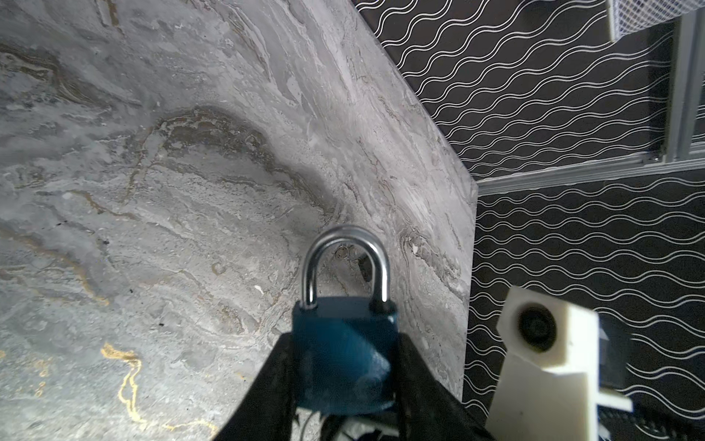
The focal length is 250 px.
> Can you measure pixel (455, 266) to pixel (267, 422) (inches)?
Around 25.4 in.
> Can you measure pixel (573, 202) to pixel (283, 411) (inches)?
Around 33.0 in.
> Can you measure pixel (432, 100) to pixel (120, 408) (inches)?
Around 27.2 in.
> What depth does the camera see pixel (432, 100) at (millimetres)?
About 608 mm from the camera.
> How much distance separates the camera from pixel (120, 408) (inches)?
Maybe 7.7 in.
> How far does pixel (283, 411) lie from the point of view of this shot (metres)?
Pixel (283, 411) sits about 0.072 m away.
